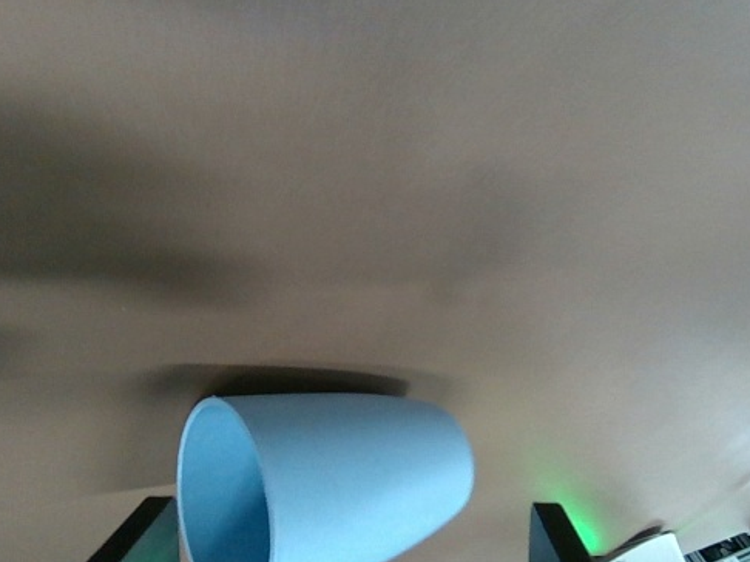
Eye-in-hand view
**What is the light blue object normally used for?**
Holding drinks

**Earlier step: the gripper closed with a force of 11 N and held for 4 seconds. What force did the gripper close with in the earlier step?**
The gripper closed with a force of 11 N.

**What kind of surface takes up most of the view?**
It is a plain, smooth grey-beige surface that looks like a tabletop.

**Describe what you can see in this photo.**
A light blue cup lies on its side near the bottom of the view, with its open end facing left. Dark gripper fingers show along the bottom edge, and there is a green glow near the lower right. The rest of the view is mostly a plain grey-beige surface with soft shadows.

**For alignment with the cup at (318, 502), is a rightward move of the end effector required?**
No

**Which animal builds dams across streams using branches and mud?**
Beavers build dams across streams using branches and mud.

